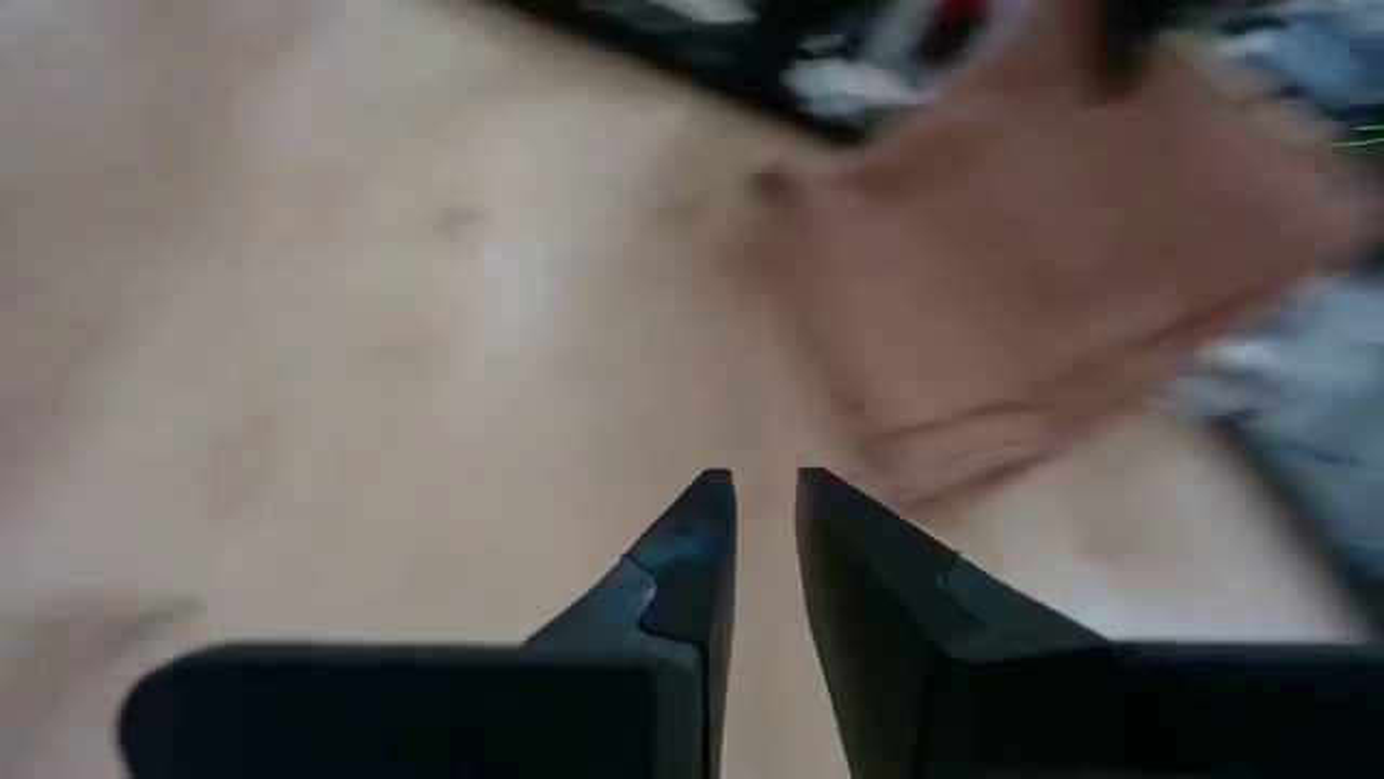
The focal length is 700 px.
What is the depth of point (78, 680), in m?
0.15
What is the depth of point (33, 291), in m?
0.20
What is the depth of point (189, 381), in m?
0.20
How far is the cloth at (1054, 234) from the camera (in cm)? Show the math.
Real size ≈ 16.2 cm
Edges: (955, 75), (1149, 387)
Size in pixels = √((1149 - 955)² + (387 - 75)²) = 367 px
Distance from the camera = focal length · real size / size in pixels = 700 · 16.2 / 367 = 30.9 cm
